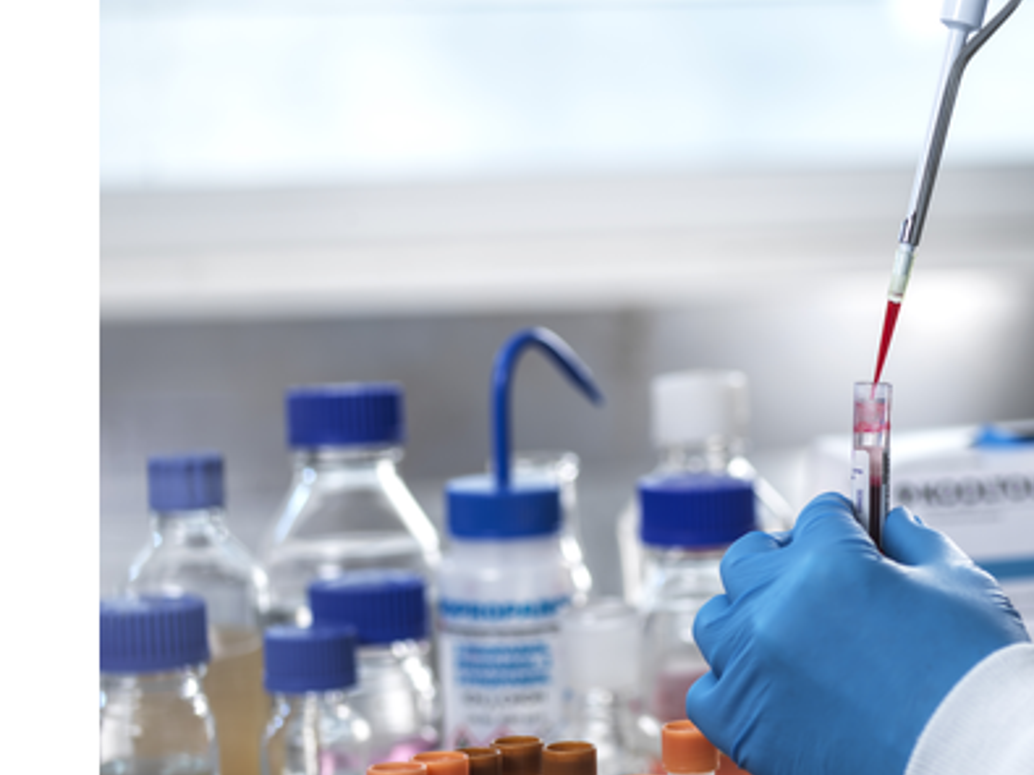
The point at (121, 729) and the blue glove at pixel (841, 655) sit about 42.8 centimeters from each other.
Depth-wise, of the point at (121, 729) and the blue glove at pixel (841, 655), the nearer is the blue glove at pixel (841, 655).
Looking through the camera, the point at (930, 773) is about 78.0 centimeters away.
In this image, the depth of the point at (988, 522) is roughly 122.5 centimeters.
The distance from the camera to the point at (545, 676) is 115.5 centimeters.
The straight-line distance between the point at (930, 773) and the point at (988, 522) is 45.5 centimeters.
